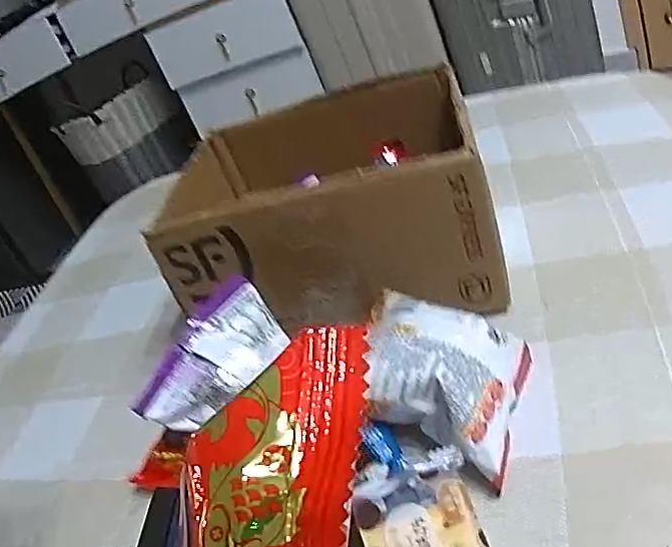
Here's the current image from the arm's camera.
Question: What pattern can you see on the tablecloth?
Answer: It has a checked pattern in beige and white.

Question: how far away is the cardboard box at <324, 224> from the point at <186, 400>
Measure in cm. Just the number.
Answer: 12

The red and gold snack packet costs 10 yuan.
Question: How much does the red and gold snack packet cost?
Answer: 10 yuan

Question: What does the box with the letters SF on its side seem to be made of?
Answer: Brown corrugated cardboard

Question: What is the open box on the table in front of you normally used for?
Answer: It is normally used for holding, storing or shipping things.

